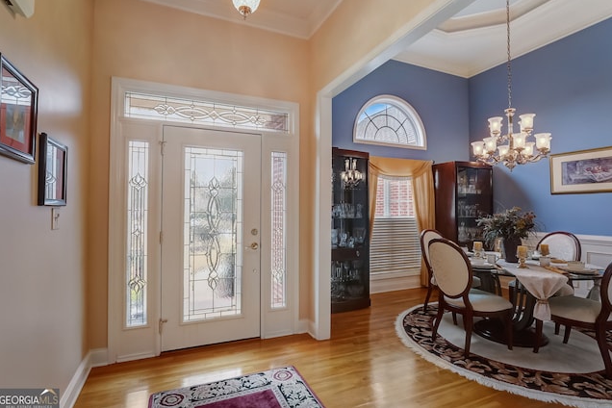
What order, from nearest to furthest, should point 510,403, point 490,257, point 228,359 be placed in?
point 510,403
point 228,359
point 490,257

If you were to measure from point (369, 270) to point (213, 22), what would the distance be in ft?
12.7

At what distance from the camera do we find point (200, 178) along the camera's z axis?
3007 mm

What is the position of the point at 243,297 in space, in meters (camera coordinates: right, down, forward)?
(-0.66, 1.00, 3.15)

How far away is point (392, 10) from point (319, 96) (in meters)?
1.19

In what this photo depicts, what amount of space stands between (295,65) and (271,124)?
76 cm

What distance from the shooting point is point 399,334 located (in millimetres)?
3303

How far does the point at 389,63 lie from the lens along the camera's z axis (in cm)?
500

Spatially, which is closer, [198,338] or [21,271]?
[21,271]

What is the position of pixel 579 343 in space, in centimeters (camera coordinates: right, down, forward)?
(279, 141, 301)

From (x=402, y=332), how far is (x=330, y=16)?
3.54 m

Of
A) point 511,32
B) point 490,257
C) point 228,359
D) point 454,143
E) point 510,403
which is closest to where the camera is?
point 510,403

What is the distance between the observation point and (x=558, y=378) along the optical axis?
239 centimetres

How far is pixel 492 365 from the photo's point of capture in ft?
8.53

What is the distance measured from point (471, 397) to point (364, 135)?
3.75 metres

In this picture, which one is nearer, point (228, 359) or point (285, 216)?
point (228, 359)

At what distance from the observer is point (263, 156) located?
3.24 m

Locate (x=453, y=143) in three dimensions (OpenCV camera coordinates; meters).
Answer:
(2.78, -1.13, 5.56)

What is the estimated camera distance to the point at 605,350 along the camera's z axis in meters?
2.38

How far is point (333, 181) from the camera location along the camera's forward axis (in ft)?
13.6

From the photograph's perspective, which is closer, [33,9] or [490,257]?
[33,9]

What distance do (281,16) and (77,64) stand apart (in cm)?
205

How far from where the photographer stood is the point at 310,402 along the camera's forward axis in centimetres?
209
